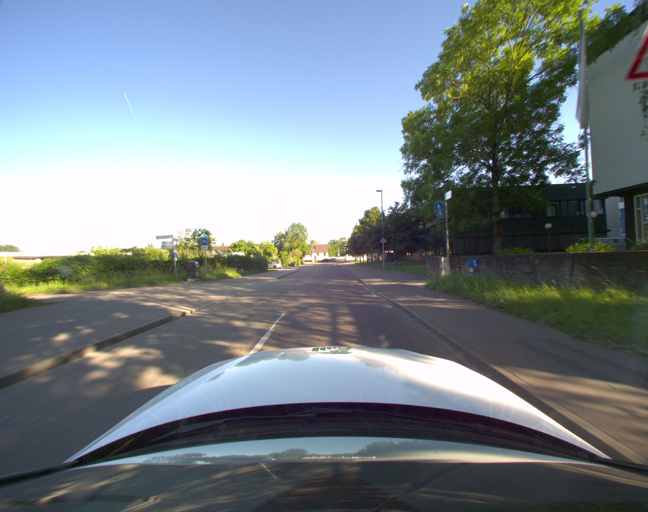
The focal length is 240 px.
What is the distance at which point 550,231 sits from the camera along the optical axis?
2534 centimetres

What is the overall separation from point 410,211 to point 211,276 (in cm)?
2117

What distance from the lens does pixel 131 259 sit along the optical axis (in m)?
19.5

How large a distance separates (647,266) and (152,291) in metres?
16.7

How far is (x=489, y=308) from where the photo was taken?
5.91 meters

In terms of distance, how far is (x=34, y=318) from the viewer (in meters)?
6.40

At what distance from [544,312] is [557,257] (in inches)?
109

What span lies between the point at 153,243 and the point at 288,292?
203 ft

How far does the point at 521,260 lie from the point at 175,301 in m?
12.0

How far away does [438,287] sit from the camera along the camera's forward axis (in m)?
9.28

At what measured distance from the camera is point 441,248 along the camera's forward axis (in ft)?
90.6

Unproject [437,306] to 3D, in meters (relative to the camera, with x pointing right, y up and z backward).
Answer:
(2.87, -1.36, -6.39)

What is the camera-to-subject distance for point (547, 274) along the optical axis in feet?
22.5

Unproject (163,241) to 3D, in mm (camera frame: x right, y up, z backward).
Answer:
(-11220, 898, -16529)

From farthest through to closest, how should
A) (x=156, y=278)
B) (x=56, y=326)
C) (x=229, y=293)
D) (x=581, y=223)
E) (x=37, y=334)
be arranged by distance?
(x=581, y=223) > (x=156, y=278) > (x=229, y=293) > (x=56, y=326) > (x=37, y=334)

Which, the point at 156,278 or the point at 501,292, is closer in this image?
the point at 501,292

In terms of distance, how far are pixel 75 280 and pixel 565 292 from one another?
25498 mm

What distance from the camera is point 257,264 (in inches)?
1161

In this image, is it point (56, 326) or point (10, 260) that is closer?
point (56, 326)

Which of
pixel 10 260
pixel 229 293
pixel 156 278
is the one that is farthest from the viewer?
pixel 10 260

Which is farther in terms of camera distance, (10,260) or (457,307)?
(10,260)

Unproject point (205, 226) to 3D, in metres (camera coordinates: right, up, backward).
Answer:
(-12.10, 2.71, -23.85)

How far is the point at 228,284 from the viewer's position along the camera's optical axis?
1476cm
